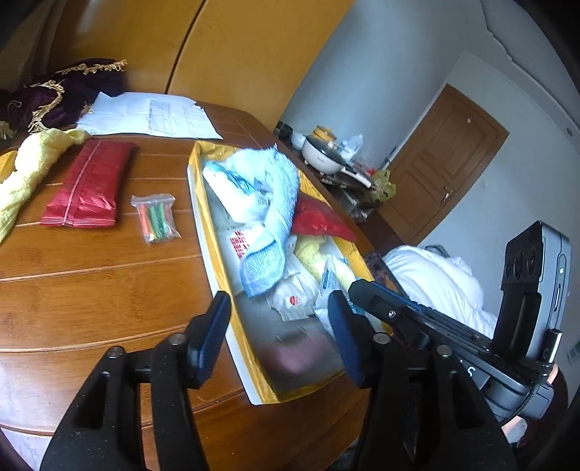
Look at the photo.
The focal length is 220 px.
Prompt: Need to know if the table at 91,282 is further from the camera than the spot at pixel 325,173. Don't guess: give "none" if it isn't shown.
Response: No

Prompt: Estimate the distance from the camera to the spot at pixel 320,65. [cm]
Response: 113.7

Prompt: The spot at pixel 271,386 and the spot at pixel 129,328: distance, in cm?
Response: 11.1

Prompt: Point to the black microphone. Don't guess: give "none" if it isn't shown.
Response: none

